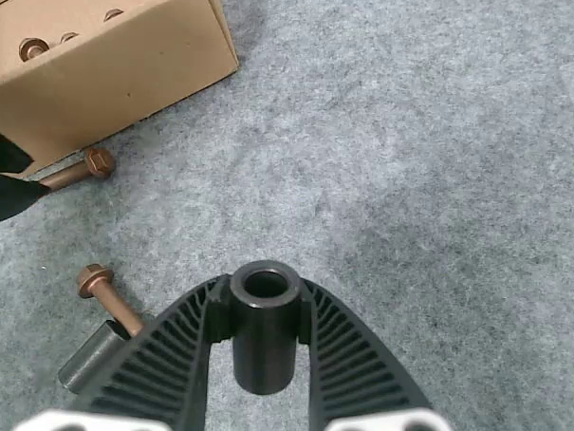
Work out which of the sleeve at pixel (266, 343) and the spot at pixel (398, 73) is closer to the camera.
The nearer one is the sleeve at pixel (266, 343).
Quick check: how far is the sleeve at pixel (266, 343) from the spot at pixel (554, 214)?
Looks like 17.4 cm.
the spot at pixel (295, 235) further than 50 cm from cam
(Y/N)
N
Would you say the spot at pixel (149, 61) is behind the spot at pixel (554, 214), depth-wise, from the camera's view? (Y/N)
Y
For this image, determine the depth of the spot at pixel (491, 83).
That's 24.5 cm.
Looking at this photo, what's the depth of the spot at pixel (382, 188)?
Looks like 23.3 cm.
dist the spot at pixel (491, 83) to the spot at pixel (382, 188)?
Around 8.9 cm, point to point.
